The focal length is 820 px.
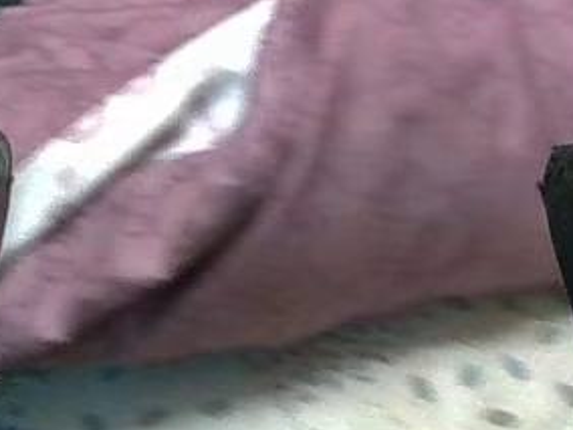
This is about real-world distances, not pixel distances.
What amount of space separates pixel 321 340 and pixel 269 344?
29 millimetres

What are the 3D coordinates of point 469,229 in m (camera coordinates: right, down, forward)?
(0.045, 0.003, 0.211)

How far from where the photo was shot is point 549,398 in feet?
0.78

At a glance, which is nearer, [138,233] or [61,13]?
[138,233]

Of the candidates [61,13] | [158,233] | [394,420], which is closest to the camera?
[158,233]

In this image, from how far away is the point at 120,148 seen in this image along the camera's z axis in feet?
0.62

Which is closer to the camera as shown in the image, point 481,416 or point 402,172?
point 402,172

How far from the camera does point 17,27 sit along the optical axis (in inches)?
11.04

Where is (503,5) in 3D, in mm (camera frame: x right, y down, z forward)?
(61, -59, 231)

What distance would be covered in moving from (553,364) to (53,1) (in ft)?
0.71

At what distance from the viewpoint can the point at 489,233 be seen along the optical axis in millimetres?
215

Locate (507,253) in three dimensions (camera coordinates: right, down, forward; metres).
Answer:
(0.057, 0.009, 0.221)

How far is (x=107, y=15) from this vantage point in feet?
0.94

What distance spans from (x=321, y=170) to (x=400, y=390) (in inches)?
3.10

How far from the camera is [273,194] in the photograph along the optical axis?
184 mm

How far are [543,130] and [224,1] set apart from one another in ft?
0.46

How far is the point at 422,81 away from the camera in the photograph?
200 millimetres

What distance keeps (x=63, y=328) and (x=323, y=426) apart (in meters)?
0.08

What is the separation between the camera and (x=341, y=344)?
23.8cm

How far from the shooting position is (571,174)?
10.0 centimetres

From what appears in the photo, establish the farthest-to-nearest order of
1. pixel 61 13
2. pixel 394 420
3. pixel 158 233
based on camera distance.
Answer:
1. pixel 61 13
2. pixel 394 420
3. pixel 158 233

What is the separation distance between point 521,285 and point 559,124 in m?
0.04
